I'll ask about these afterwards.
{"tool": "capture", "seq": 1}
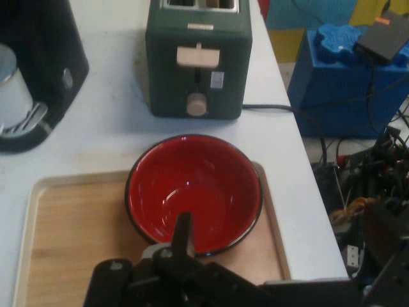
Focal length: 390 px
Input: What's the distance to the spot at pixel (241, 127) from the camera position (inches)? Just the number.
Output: 22.6
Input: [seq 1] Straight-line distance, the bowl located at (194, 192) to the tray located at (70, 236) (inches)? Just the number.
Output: 6.2
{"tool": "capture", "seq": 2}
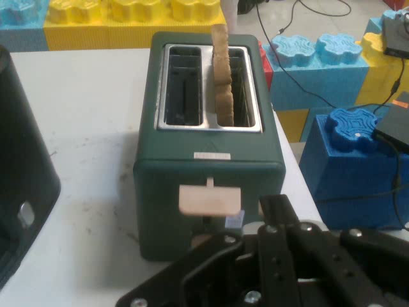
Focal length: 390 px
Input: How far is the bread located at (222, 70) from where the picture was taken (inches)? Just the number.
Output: 13.2
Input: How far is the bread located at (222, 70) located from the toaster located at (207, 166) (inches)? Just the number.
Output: 3.4
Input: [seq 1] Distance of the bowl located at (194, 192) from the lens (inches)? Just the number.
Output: 19.2
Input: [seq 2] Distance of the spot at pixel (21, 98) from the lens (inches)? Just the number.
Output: 14.8
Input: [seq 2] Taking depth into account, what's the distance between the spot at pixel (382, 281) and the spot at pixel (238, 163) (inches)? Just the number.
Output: 7.4
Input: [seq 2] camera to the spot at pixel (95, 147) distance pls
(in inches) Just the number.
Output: 21.1
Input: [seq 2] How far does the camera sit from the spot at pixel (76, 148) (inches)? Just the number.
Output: 20.9
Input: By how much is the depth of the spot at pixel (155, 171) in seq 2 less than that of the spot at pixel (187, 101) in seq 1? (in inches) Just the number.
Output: 8.7
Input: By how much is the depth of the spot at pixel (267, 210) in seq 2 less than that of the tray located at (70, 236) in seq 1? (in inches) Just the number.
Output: 11.6
